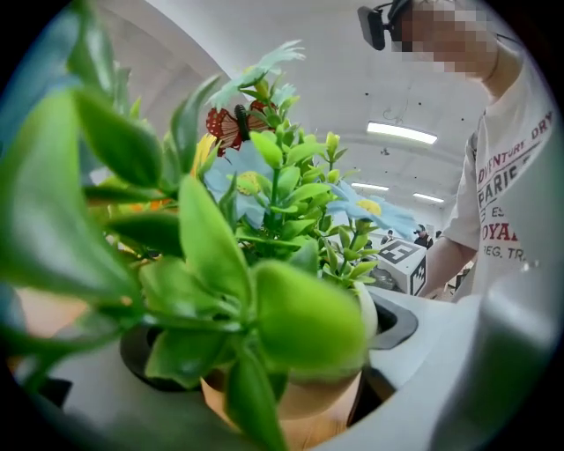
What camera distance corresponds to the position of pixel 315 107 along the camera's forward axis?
6.695 ft

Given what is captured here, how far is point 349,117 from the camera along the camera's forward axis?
6.755ft

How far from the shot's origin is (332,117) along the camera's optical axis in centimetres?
218.9

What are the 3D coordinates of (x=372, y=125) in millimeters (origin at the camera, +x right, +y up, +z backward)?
(1362, 1480, -1439)

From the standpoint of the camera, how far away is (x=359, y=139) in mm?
2508

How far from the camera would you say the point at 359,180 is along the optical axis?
156.58 inches

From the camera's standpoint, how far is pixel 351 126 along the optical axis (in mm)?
2252

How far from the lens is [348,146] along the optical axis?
9.324 feet

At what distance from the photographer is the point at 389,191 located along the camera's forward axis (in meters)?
3.83

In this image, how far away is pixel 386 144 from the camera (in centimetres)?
229.7

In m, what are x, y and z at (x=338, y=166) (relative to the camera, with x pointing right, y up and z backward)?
(1.854, 1.881, -3.749)
